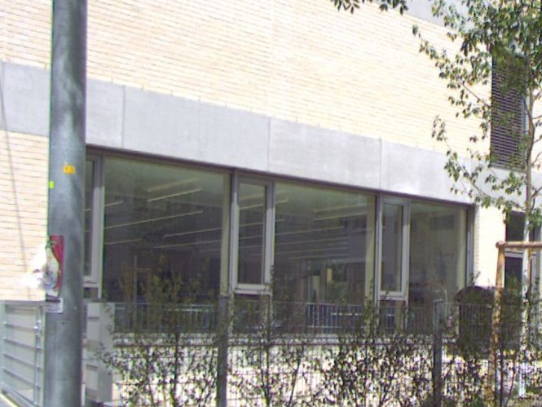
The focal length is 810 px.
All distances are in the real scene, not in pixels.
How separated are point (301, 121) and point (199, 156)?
7.19 ft

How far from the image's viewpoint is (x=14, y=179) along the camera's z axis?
1221cm

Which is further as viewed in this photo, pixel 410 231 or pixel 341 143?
pixel 410 231

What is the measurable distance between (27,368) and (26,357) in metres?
0.14

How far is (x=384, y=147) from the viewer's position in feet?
52.8

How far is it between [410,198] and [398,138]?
1255 millimetres

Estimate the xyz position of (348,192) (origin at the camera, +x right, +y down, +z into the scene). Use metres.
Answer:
(1.63, -0.22, 16.68)

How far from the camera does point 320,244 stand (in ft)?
95.0

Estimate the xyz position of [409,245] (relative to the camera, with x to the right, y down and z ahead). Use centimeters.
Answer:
(291, 83, 1662)

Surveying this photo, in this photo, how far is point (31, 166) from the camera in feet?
40.6

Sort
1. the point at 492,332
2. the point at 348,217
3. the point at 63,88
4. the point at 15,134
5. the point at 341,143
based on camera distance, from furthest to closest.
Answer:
the point at 348,217, the point at 341,143, the point at 15,134, the point at 492,332, the point at 63,88

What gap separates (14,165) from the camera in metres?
12.2

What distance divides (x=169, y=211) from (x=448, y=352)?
13.4 metres

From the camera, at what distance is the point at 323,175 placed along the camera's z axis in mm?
15248

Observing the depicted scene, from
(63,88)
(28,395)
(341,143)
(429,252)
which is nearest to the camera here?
(63,88)

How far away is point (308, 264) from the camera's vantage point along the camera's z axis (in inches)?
1617

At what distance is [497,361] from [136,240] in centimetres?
2324

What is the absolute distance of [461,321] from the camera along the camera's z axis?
8173 millimetres

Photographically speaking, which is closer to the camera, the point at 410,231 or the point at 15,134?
the point at 15,134

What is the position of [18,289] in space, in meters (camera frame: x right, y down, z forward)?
(-3.57, 1.21, 12.14)

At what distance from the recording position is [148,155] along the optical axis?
44.8ft

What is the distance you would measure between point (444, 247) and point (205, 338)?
13046 mm

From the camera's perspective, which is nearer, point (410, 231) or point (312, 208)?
point (410, 231)
